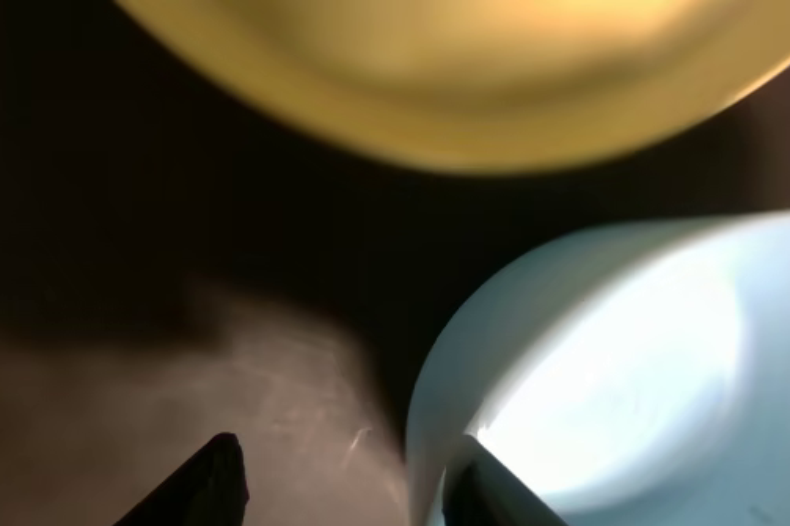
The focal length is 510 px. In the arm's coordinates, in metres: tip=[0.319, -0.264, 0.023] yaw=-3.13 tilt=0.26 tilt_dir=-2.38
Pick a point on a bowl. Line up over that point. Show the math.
Bowl: pixel (616, 377)
Spot straight below the gripper: (311, 396)
Offset right in the image ≈ 0.074 m
Offset up in the image ≈ 0.003 m
Image right, in the arm's axes = (cos(yaw), sin(yaw)) = (cos(-3.13), sin(-3.13)) = (-1.000, -0.012)
Image up, in the arm's axes = (-sin(yaw), cos(yaw)) = (0.012, -1.000)
Move = offset right · image right + offset up · image up = 0.074 · (-1.000, -0.012) + 0.003 · (0.012, -1.000) = (-0.074, -0.004) m
Goal = tip + move = (0.319, -0.264) + (-0.074, -0.004) = (0.245, -0.268) m
Length of the move = √((-0.074)² + (-0.004)²) = 0.074 m
Lined up before the move (within 0.02 m)? 0.074 ≥ 0.02, so no
